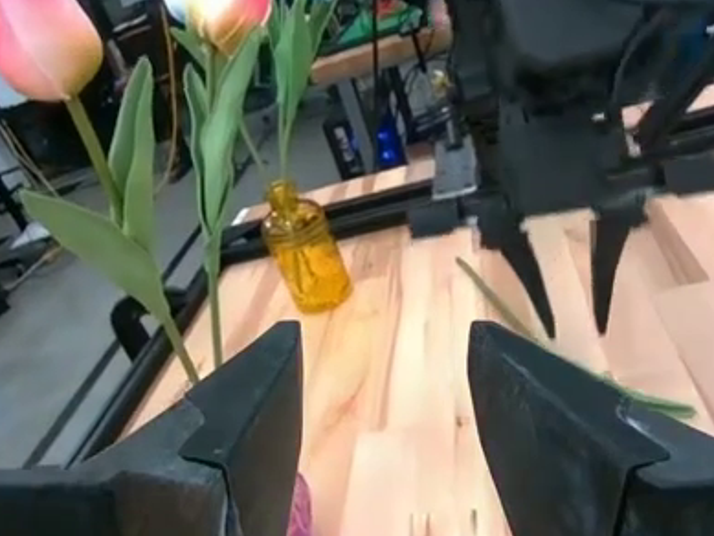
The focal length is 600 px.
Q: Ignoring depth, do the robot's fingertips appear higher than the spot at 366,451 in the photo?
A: Yes.
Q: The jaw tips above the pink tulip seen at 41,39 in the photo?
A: No.
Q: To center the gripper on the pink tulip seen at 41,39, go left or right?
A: left
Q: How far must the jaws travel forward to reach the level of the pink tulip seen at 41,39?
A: 3.8 inches from the fingertips.
